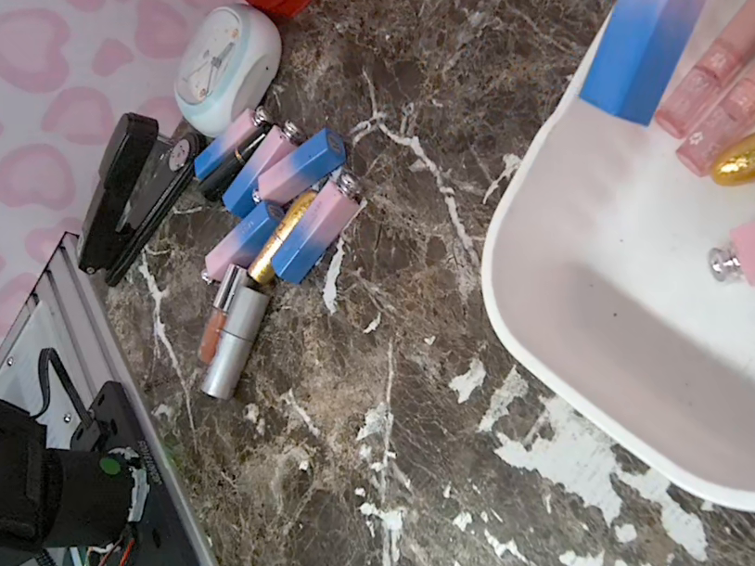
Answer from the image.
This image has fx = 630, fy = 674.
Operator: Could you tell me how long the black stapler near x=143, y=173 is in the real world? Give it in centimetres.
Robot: Somewhere around 13.1 cm.
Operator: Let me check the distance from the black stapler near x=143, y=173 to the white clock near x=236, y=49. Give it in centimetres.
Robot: 15.0 cm
